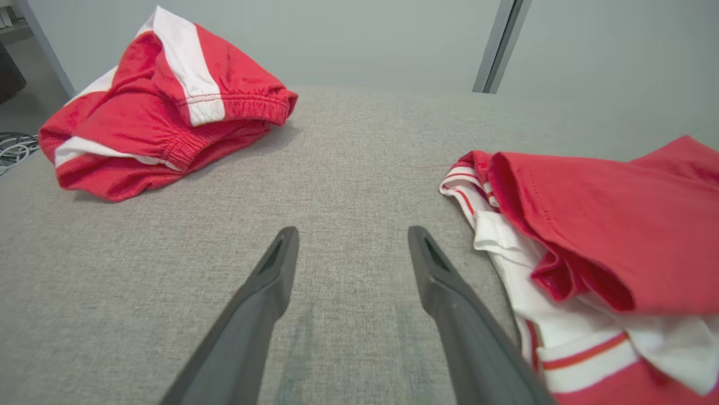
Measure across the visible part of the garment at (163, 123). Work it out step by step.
True size ≈ 15.1 cm
Edge pixels: (95, 194), (236, 48)
Apparent size = √((236 - 95)² + (194 - 48)²) = 203 px
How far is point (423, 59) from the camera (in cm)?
59.9
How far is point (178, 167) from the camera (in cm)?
19.3
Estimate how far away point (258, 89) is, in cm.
20.5
